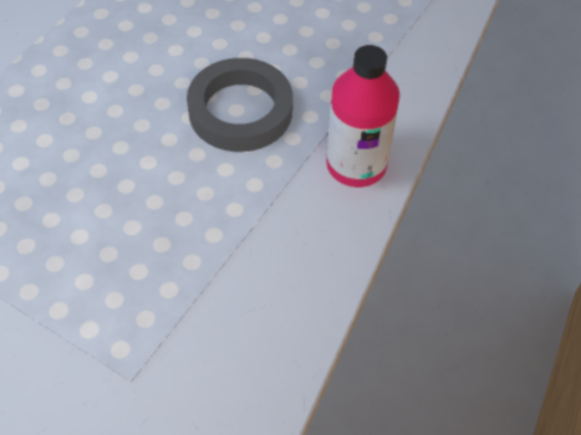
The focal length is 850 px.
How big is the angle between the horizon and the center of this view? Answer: 56°
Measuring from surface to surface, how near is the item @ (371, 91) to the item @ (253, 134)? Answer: 52 mm
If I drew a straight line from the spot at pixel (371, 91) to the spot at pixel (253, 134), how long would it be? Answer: 155 mm
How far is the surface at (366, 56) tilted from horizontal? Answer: 0°
